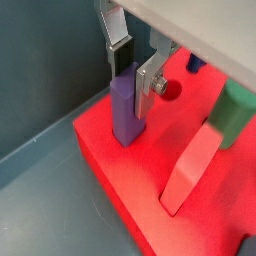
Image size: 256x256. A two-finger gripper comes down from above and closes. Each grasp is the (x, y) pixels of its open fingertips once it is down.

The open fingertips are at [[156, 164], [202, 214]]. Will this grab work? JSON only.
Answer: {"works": true}

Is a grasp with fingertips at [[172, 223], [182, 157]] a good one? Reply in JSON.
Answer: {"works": false, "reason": "finger_hits_object"}

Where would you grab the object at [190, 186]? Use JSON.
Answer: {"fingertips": [[166, 156], [206, 197]]}

